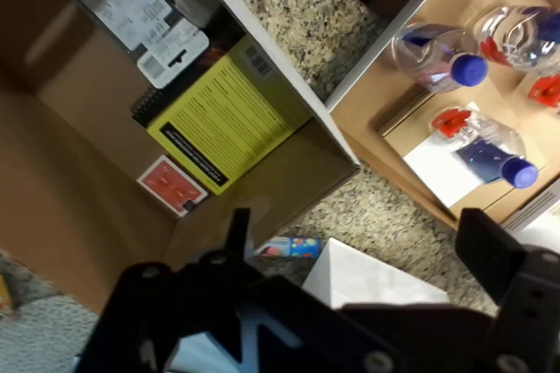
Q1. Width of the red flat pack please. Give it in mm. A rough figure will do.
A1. 91 millimetres

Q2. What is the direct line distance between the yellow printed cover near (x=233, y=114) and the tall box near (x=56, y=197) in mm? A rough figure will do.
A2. 240 millimetres

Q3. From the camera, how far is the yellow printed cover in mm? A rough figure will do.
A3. 525 millimetres

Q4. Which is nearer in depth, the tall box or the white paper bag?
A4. the tall box

